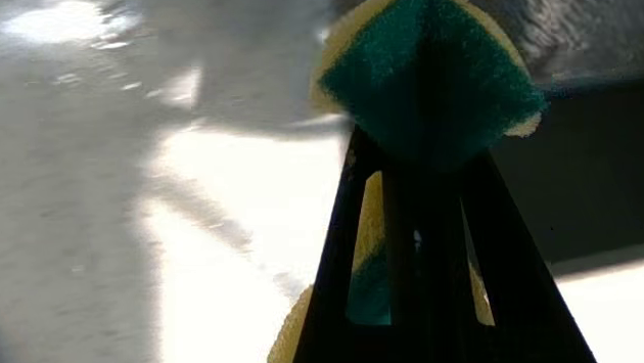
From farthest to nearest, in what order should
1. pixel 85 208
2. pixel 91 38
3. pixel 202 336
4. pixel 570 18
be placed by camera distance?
pixel 570 18, pixel 202 336, pixel 85 208, pixel 91 38

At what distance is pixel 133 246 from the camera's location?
10.69 inches

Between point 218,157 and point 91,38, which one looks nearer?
point 91,38

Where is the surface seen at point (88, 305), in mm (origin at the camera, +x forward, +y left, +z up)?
(279, 95, -50)

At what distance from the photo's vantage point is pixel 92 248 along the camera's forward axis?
0.269 metres

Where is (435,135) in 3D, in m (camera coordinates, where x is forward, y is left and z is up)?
(0.101, -0.017, 0.007)

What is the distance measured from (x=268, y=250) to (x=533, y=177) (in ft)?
0.684

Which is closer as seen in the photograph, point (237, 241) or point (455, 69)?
point (455, 69)

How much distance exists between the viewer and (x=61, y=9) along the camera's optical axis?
9.04 inches

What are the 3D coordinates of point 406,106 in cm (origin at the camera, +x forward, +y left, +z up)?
(10.1, -1.3, 1.1)

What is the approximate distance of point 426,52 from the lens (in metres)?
0.101

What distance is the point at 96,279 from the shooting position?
0.901ft

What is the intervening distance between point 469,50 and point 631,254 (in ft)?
0.926

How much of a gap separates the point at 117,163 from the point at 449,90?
0.183 m

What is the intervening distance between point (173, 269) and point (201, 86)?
79mm

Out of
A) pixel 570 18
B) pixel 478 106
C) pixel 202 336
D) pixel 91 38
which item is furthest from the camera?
pixel 570 18

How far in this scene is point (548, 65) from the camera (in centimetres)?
50.9

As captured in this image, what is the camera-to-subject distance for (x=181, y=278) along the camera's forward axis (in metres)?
0.282

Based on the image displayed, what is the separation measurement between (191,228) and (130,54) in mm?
74

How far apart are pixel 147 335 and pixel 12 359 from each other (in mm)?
54

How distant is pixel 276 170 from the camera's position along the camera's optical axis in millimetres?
269

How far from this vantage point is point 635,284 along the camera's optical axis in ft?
1.098

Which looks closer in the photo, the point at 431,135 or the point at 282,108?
the point at 431,135
